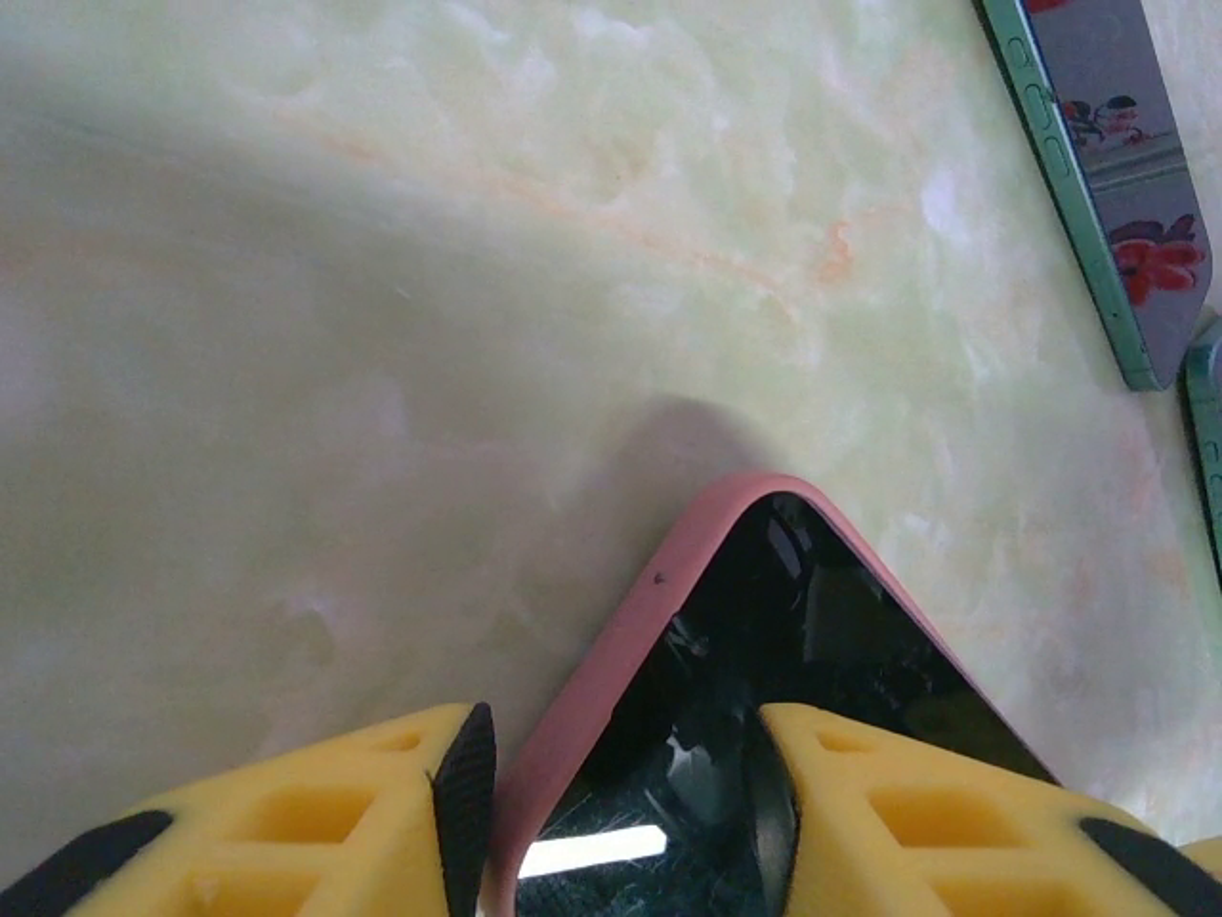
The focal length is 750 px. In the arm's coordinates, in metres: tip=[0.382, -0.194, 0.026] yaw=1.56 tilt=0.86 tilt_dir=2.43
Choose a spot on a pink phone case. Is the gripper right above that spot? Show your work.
Pink phone case: at (632, 629)
Going straight down, the gripper lands at: (595, 685)
Offset right in the image ≈ 0.006 m
Offset up in the image ≈ 0.007 m
Image right, in the arm's axes = (cos(yaw), sin(yaw)) = (cos(1.56), sin(1.56)) = (0.011, 1.000)
Image up, in the arm's axes = (-sin(yaw), cos(yaw)) = (-1.000, 0.011)
Move = offset right × image right + offset up × image up = 0.006 × (0.011, 1.000) + 0.007 × (-1.000, 0.011) = (-0.007, 0.006) m
New position = tip + move = (0.382, -0.194) + (-0.007, 0.006) = (0.375, -0.188) m
Distance to move = √((-0.007)² + 0.006²) = 0.009 m
Lined up (within 0.02 m)? 0.009 < 0.02, so yes
